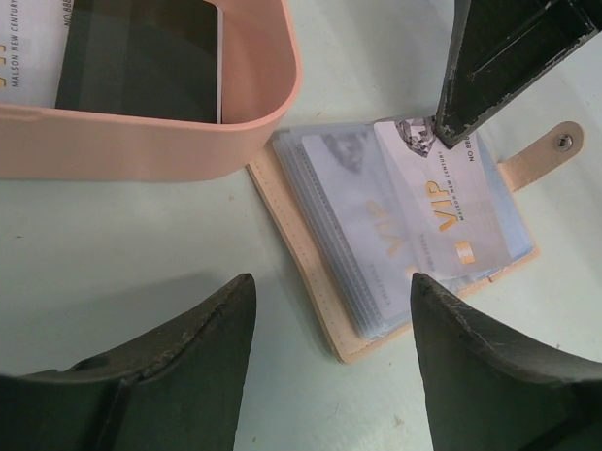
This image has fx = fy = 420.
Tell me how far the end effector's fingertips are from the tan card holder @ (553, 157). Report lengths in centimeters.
approx. 16.2 centimeters
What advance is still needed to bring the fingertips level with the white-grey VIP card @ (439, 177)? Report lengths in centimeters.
approx. 8.1 centimeters
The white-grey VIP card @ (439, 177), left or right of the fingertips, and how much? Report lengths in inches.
right: 2.2 inches
